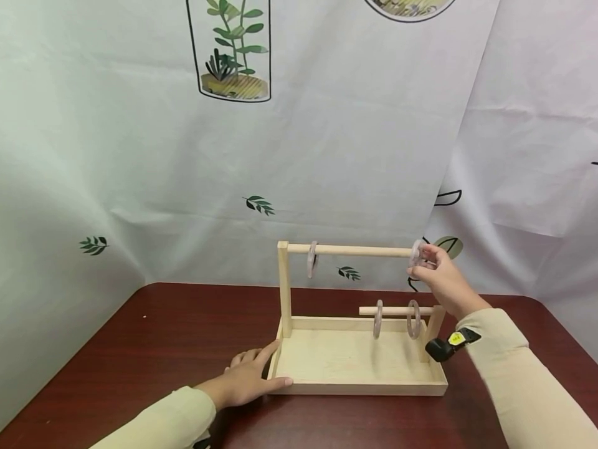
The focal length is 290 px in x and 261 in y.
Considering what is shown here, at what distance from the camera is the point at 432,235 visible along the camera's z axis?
62.2cm

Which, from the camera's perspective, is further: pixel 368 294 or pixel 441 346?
pixel 368 294

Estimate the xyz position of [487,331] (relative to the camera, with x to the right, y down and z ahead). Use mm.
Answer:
(234, 148, 327)

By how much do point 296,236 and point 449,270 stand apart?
1.086 feet

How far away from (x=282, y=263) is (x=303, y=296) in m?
0.301

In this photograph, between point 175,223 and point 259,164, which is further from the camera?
point 175,223

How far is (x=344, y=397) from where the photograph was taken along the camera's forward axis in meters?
0.470

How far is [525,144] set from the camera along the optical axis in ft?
1.577

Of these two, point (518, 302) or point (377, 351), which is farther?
point (518, 302)

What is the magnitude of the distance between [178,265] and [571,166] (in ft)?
2.750

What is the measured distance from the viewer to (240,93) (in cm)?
48.1

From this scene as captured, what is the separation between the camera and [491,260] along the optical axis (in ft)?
2.097

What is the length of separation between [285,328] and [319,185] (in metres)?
0.322

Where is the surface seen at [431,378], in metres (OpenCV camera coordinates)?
(0.237, 0.305, 0.483)

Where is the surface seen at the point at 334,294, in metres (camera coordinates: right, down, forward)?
(0.094, 0.204, 0.744)

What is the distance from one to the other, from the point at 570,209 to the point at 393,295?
42.3cm

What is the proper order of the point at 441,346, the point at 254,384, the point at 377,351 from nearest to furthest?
the point at 441,346 → the point at 254,384 → the point at 377,351

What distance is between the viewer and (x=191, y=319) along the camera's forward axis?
64.2 cm

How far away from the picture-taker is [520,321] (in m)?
0.548

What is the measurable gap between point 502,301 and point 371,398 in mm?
402

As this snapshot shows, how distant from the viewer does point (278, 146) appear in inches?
20.88

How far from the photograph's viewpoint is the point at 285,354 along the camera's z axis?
1.839 feet

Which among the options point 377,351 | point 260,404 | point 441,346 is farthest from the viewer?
point 377,351
